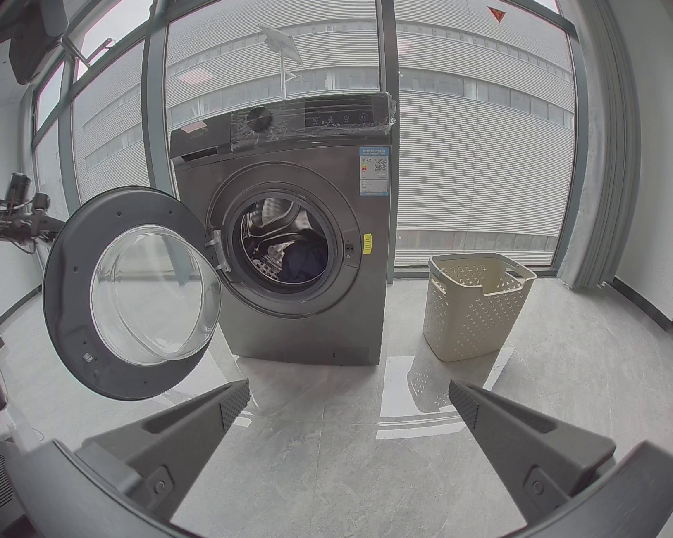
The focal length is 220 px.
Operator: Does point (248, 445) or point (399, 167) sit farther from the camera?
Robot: Point (399, 167)
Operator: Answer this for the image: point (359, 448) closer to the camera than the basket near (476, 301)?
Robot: Yes
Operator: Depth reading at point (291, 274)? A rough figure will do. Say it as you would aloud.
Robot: Seventy centimetres
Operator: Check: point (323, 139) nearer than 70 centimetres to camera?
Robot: Yes
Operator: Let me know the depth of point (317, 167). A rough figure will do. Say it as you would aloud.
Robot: Forty-eight centimetres
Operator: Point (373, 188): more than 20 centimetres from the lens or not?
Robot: Yes
